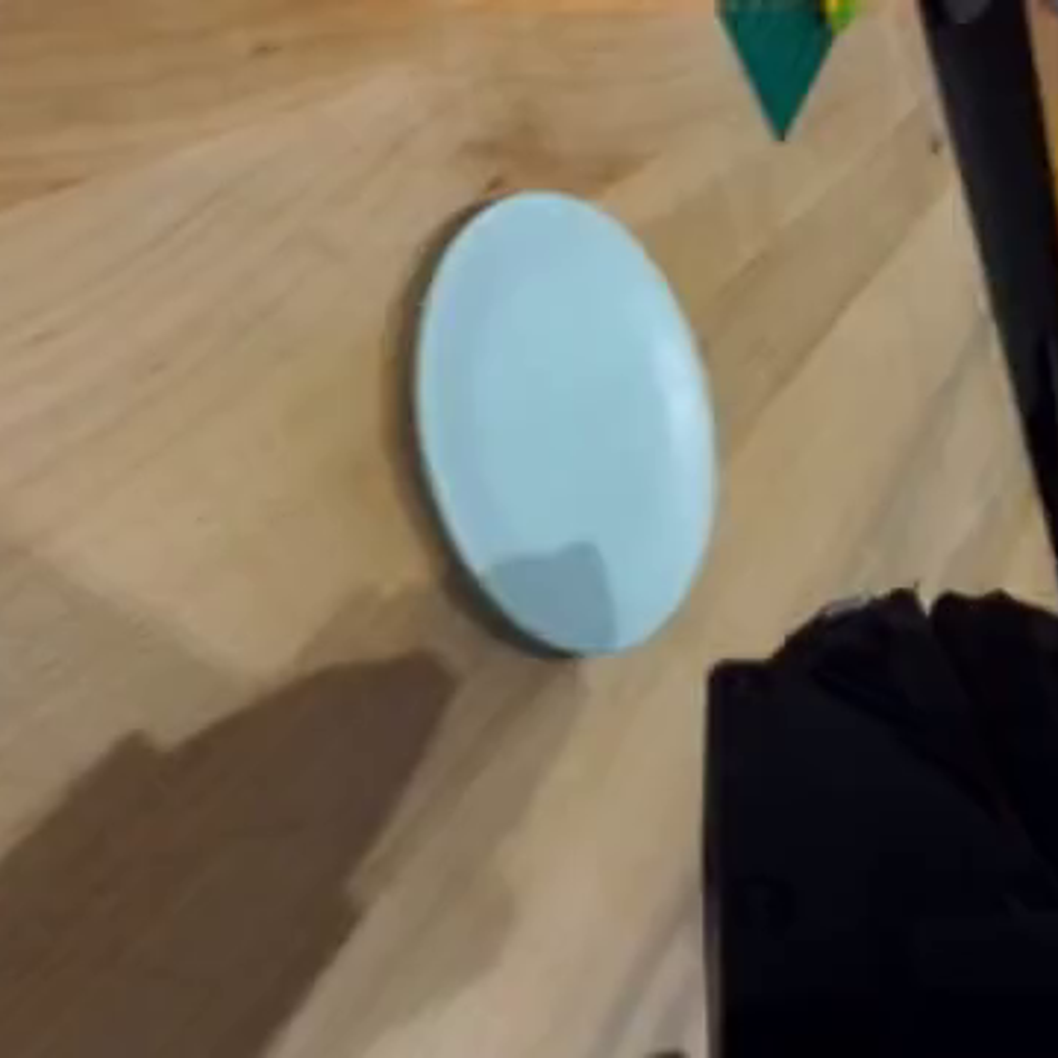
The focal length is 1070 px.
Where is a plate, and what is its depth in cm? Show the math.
Position in the image: (568, 415)
Edges: (558, 195), (558, 656)
Apparent size = 656 - 195 = 461 px
Physical size ≈ 11.4 cm
Depth = focal length × physical size / apparent size = 1070 × 11.4 / 461 = 26.5 cm
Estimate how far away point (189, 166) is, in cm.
19.0
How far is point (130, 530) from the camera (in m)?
0.175
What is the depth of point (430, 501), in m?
0.232
